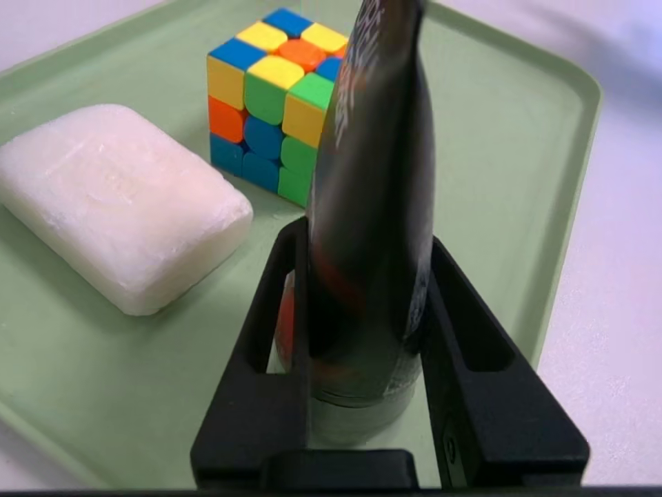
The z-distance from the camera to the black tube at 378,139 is 7.6 centimeters.
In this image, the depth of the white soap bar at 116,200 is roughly 15.3 centimeters.
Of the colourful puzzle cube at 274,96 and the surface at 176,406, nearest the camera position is the surface at 176,406.
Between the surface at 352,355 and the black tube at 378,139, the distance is 5.3 centimeters.
